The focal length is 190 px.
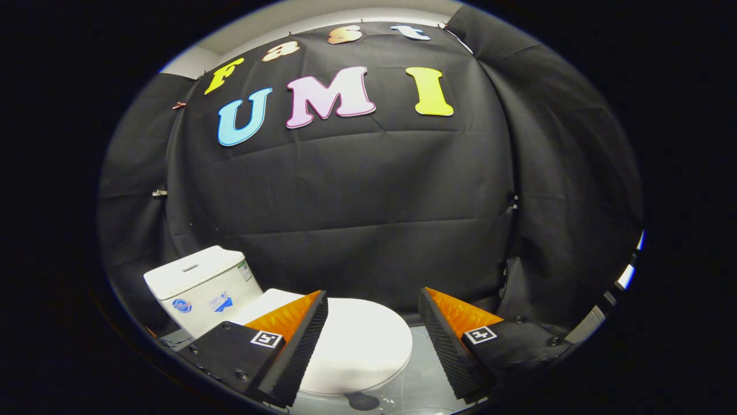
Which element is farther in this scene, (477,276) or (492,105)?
(477,276)

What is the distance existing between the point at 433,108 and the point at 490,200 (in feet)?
1.644

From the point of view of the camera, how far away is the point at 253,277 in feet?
1.585

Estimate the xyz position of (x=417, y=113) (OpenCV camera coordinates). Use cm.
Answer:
(16.7, -42.7, 60.6)

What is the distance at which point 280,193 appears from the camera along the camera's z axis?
0.662 m

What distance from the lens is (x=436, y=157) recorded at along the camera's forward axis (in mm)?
647

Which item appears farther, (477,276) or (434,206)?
(477,276)

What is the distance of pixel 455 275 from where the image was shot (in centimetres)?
76.3

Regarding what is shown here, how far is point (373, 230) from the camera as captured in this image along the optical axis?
27.70 inches

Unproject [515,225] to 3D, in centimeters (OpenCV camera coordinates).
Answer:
(68.5, 8.5, 70.2)

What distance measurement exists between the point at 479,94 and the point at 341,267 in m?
1.095

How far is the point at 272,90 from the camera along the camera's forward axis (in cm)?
55.4

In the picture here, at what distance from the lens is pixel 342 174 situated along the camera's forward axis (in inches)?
25.78

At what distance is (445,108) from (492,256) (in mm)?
804

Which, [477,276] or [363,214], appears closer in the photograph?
[363,214]

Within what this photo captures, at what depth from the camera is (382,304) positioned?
0.788m

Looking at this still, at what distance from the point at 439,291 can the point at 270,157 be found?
102.0 centimetres
